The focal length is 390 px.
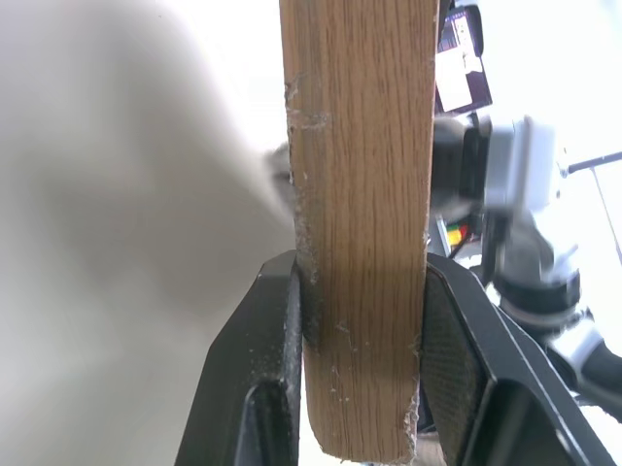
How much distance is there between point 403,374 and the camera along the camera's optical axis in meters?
0.084

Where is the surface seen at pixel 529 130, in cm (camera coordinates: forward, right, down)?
(15.5, 8.9, -4.3)

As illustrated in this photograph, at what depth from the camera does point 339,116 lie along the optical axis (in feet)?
0.236

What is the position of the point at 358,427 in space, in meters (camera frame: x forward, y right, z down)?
(0.092, 0.011, 0.047)

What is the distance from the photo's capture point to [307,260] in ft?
0.258

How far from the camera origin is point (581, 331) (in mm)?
300

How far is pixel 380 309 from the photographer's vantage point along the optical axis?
0.079m

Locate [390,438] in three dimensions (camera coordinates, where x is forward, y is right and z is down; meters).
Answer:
(0.093, 0.019, 0.050)

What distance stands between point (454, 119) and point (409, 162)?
0.118m

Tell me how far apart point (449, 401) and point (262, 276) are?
4.1cm

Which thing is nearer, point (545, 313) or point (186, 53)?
point (186, 53)

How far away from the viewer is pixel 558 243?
22.4cm

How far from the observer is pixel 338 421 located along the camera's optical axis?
92 mm

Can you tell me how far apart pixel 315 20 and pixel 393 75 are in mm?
17

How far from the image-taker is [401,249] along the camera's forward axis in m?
0.075

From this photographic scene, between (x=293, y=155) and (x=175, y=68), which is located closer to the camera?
(x=293, y=155)

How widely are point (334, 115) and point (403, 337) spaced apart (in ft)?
0.155

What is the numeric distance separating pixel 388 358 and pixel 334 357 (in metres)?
0.012

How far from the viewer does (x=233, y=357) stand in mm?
61

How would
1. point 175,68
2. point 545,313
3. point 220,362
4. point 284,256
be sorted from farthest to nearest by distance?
1. point 545,313
2. point 175,68
3. point 284,256
4. point 220,362

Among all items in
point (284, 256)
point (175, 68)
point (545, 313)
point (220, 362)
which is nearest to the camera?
point (220, 362)

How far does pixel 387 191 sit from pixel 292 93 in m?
0.026

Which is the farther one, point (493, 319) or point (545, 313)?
point (545, 313)
